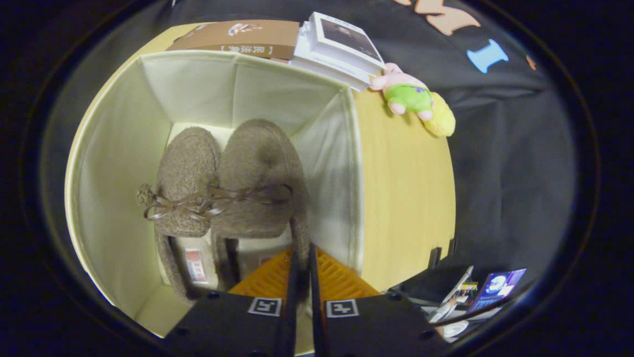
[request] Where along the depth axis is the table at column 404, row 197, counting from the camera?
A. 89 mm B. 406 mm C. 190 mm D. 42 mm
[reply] B. 406 mm
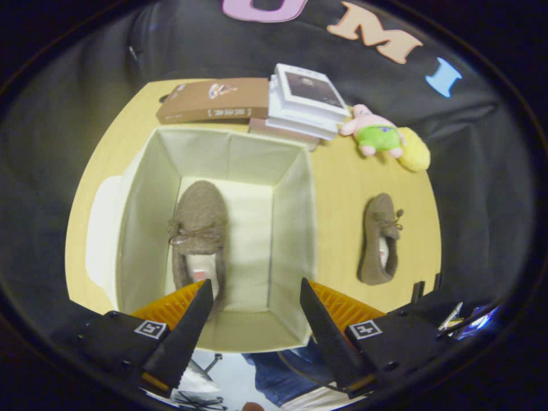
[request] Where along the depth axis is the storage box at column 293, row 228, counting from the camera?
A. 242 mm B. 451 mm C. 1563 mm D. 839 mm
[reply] A. 242 mm
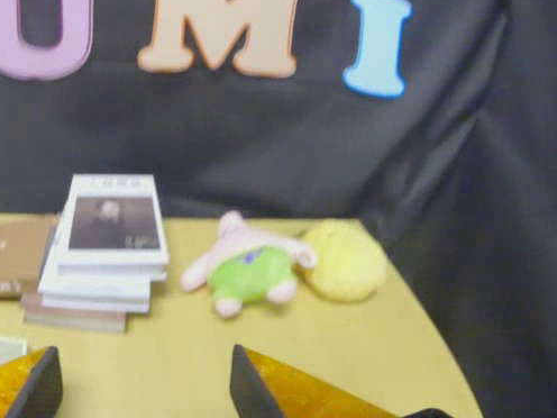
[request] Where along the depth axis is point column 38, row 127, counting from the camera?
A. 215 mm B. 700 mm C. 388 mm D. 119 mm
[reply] B. 700 mm
